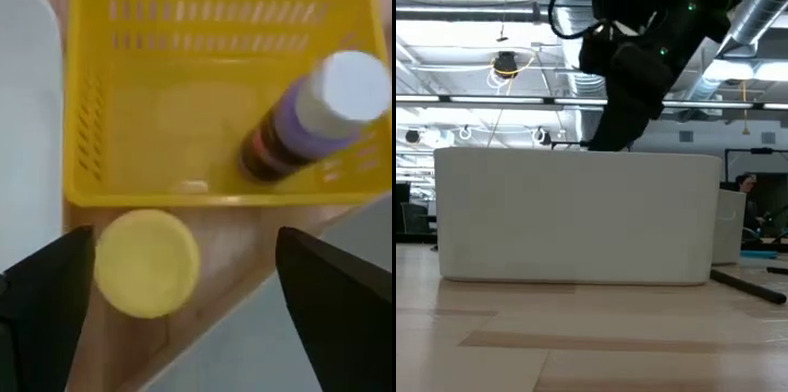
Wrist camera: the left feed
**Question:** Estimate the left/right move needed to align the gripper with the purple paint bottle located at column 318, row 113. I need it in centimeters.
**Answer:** 5.1 cm right, approximately.

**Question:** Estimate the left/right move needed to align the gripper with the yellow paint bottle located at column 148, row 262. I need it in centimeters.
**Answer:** 1.1 cm left, approximately.

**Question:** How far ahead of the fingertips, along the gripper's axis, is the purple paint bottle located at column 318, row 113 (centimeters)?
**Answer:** About 4.6 cm along the axis.

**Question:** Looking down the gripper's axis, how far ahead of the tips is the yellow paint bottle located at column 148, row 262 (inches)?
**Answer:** Still 0.3 in.

